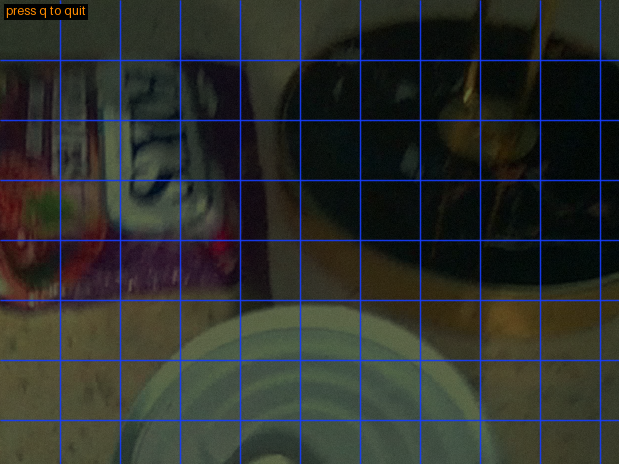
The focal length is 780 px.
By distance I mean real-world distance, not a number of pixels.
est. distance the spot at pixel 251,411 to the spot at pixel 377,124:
5.8in
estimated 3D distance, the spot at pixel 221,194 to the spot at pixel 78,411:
3.1in
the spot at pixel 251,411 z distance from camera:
6.2in
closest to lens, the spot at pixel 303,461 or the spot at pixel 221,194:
the spot at pixel 303,461
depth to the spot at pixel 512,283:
9.2in
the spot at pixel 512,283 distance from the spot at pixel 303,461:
4.2in
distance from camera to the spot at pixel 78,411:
8.8in
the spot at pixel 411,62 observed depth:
12.1in
